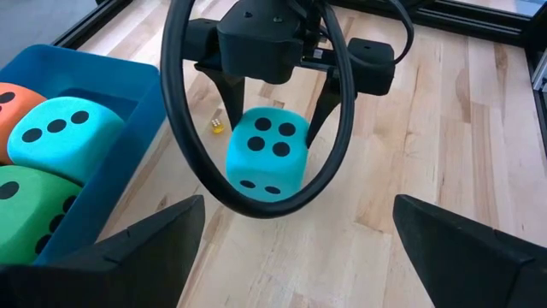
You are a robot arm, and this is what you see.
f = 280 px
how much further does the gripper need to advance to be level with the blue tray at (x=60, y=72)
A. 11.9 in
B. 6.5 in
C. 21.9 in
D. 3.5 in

A.

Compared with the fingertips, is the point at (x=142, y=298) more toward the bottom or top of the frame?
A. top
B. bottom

B.

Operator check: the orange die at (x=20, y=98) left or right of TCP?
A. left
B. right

A.

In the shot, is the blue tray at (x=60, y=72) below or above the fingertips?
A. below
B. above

B.

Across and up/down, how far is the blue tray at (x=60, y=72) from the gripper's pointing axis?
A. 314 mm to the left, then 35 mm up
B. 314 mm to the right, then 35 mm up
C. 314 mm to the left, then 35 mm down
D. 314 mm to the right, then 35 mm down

A.

